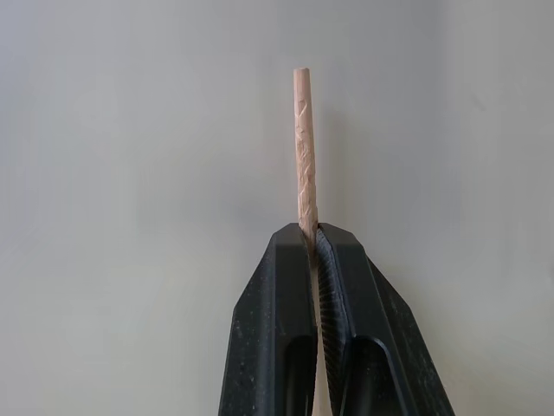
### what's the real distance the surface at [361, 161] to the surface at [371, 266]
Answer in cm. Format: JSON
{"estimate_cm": 4.7}

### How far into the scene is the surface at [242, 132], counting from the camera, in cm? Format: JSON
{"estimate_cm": 10.7}

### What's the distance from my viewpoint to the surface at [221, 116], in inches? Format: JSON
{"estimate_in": 4.2}

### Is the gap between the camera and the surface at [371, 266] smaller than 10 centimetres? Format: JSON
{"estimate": true}

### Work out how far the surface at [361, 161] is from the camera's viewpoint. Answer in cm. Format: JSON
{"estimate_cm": 11.1}

